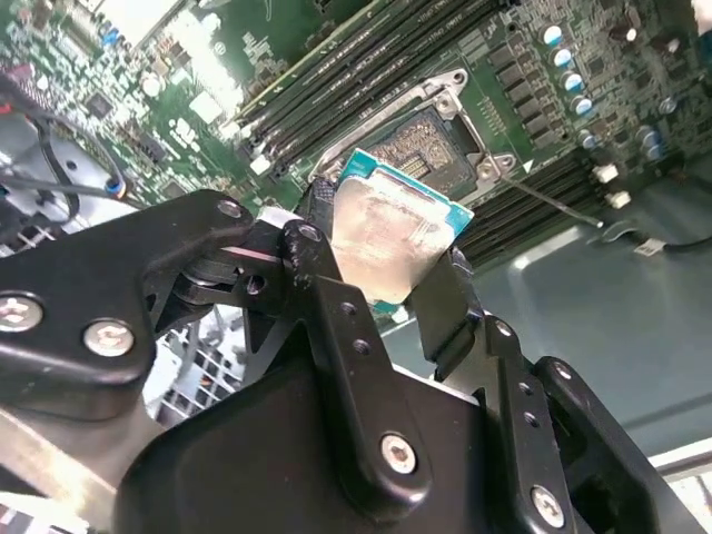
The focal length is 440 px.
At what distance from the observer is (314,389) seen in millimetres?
74

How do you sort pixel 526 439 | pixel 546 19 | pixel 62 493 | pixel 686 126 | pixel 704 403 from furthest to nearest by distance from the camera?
pixel 686 126 → pixel 546 19 → pixel 704 403 → pixel 526 439 → pixel 62 493

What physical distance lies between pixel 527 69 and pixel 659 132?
0.09 meters

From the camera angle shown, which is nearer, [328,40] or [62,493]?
[62,493]

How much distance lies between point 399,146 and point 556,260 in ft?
0.40

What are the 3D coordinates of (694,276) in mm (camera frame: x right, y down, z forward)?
(162, 5, 207)

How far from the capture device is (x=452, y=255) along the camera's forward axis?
0.15 meters

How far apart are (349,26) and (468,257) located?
0.15 metres

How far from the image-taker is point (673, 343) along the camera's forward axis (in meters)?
0.19

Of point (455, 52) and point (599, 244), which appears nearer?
point (455, 52)

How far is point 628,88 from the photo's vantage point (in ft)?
0.74

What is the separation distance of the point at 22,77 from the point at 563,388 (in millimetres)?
282

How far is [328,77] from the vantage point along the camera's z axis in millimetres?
221

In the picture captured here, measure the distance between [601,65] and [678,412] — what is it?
0.17m

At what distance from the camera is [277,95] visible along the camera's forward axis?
0.737 feet

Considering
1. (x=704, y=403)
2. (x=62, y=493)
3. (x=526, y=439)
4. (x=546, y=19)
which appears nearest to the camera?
(x=62, y=493)

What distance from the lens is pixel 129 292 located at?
0.07 m

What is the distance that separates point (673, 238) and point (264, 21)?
0.23 m

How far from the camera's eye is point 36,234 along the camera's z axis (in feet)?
0.88

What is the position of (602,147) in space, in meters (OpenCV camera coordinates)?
(0.132, -0.063, 0.233)

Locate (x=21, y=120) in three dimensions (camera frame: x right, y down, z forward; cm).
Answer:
(-19.0, -8.2, 24.9)

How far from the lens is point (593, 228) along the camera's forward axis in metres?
0.27

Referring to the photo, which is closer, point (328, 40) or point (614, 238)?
point (328, 40)
